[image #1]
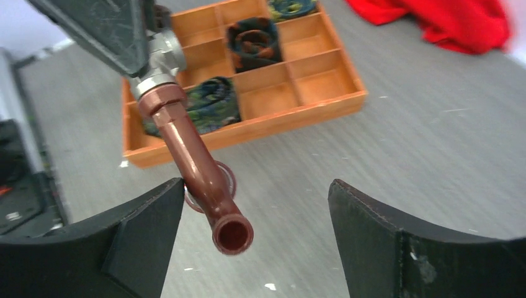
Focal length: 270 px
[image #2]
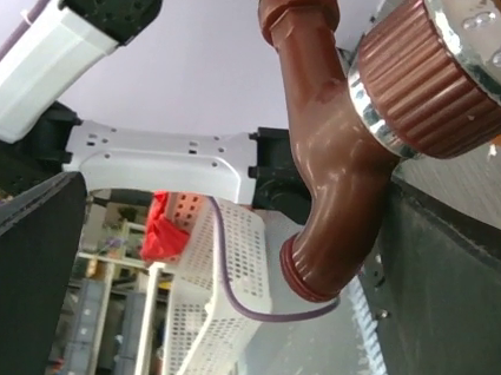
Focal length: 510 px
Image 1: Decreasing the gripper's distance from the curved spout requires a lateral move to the left.
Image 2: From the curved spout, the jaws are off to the left as seen in the photo.
